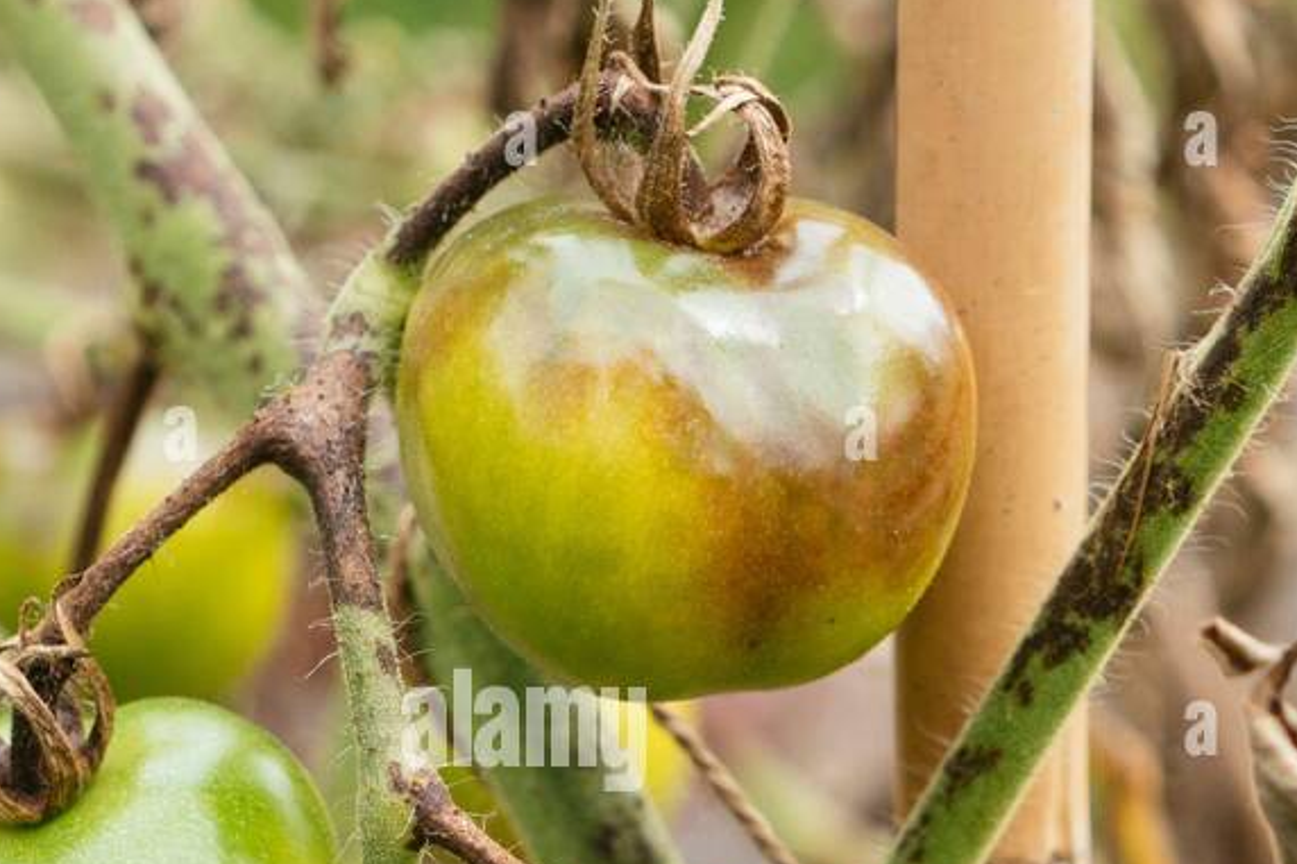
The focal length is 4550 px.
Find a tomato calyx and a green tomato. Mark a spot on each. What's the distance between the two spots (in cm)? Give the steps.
Tomato calyx: pixel (679, 132), depth: about 40.6 cm
Green tomato: pixel (685, 441), depth: about 40.6 cm
Difference in the image plane: about 2.8 cm
Depth difference = 40.6 - 40.6 = 0.0 cm
Distance = sqrt(difference in the image plane^2 + depth difference^2) = sqrt(2.8^2 + 0.0^2) = 2.8 cm
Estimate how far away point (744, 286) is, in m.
0.411
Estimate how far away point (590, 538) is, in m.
0.407
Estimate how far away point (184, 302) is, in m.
0.489
